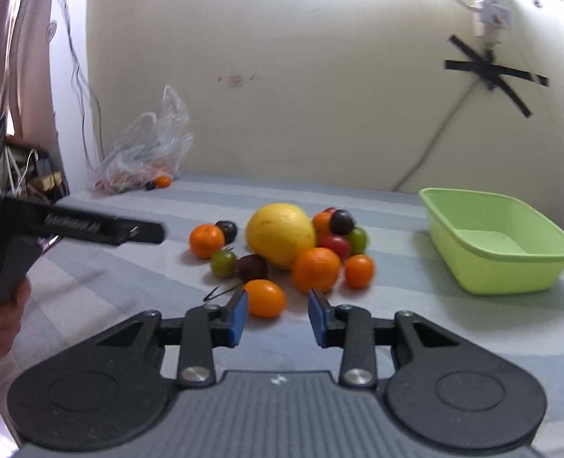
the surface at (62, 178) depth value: 650 mm.
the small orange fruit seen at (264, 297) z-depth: 194 mm.
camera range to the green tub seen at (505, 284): 181 mm.
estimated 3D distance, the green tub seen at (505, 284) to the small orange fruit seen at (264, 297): 208 mm.
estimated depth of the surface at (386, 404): 47 mm.
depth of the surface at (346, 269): 226 mm.
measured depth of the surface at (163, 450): 33 mm.
